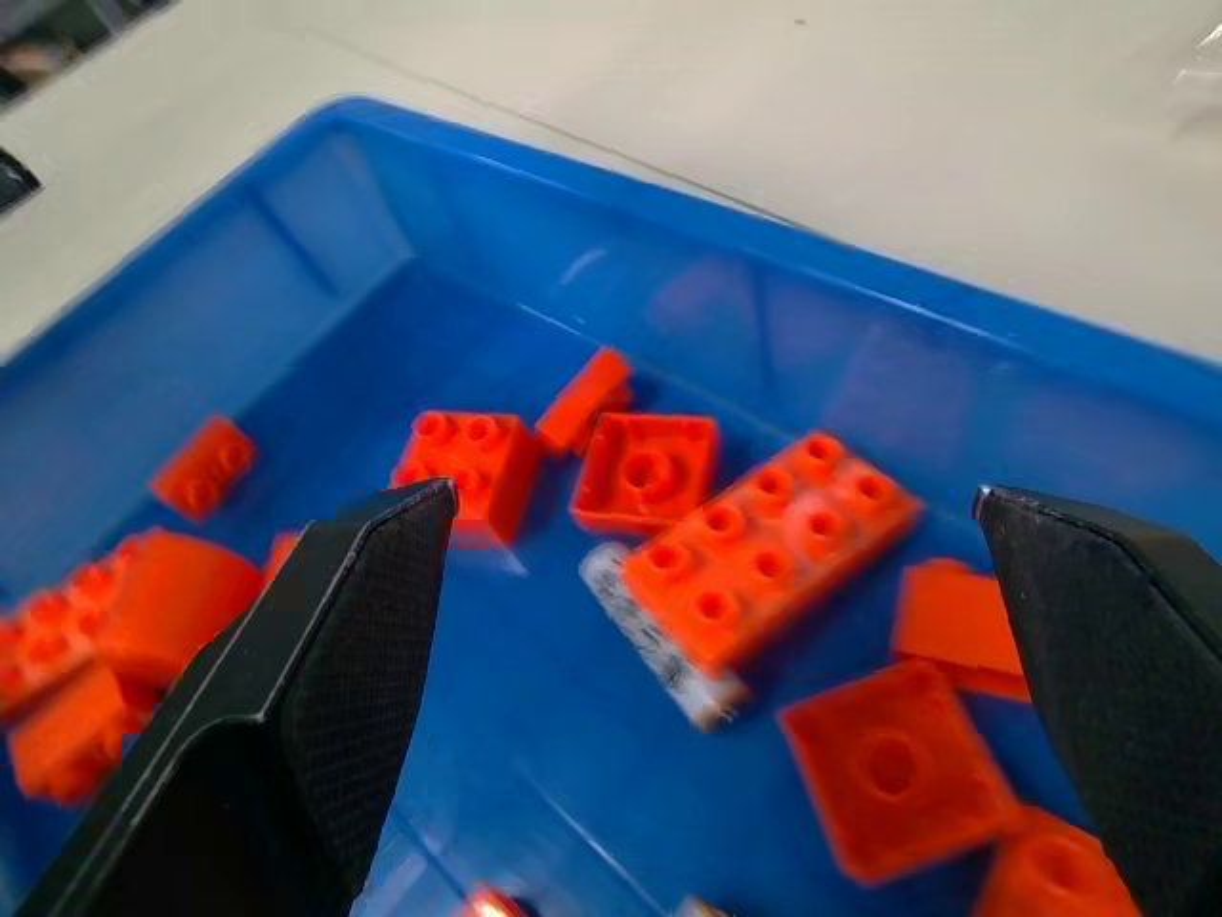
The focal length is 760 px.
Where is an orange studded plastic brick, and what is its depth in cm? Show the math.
Pixel: (905, 784)
Endpoints: (815, 804), (980, 737)
Size in the image = √((980 - 815)² + (804 - 737)²) = 178 px
Real size ≈ 3.1 cm
Distance = focal length · real size / size in the image = 760 · 3.1 / 178 = 13.2 cm
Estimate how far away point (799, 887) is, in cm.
13.5
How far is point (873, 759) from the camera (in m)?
0.133
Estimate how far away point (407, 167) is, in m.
0.228
